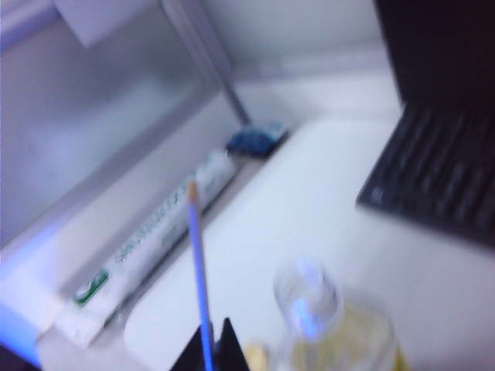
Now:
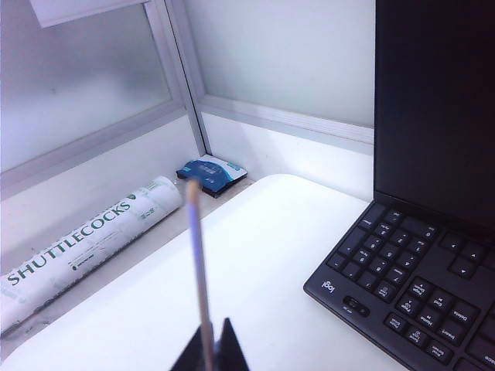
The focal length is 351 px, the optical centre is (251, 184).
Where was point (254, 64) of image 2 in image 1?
[267, 23]
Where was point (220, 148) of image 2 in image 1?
[258, 112]
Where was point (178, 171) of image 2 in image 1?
[226, 145]
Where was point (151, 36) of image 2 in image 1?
[172, 29]
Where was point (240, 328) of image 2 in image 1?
[307, 247]
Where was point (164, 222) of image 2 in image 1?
[225, 190]
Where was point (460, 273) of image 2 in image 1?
[494, 148]
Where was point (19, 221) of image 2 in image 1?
[110, 214]
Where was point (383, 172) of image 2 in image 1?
[402, 79]
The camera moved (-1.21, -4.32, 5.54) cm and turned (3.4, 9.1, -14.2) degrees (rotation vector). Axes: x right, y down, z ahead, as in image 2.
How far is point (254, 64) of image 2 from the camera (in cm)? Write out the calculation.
Same point in image 1: (267, 23)
Lens distortion: small
Without the rotation = (267, 23) rotated by (-3.4, -9.1, 14.2) degrees = (247, 50)
Shift in y = 50 - 64 = -14 px
Pixels from centre = 50 - 184 = -134 px
Depth = (focal length * move down - pixels from centre * move ahead) / shift = (351 * (-4.32) - (-134) * 5.54) / (-14) = (-1516.32 - (-742.36)) / (-14) = -773.96 / (-14) = 55.3 cm
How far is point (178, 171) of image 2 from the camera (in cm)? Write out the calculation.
Same point in image 1: (226, 145)
Lens distortion: small
Without the rotation = (226, 145) rotated by (-3.4, -9.1, 14.2) degrees = (178, 153)
Shift in y = 153 - 171 = -18 px
Pixels from centre = 153 - 184 = -31 px
Depth = (focal length * move down - pixels from centre * move ahead) / shift = (351 * (-4.32) - (-31) * 5.54) / (-18) = (-1516.32 - (-171.74)) / (-18) = -1344.58 / (-18) = 74.7 cm
